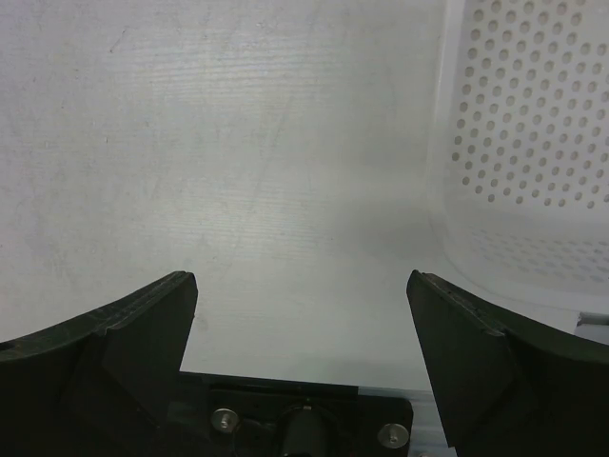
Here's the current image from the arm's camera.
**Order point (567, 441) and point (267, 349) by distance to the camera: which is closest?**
I'd say point (567, 441).

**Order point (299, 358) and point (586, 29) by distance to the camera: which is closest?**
I'd say point (586, 29).

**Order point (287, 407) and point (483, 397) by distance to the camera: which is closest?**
I'd say point (483, 397).

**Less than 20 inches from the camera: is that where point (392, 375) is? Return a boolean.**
True

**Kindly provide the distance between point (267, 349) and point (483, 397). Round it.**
It's about 11 inches.

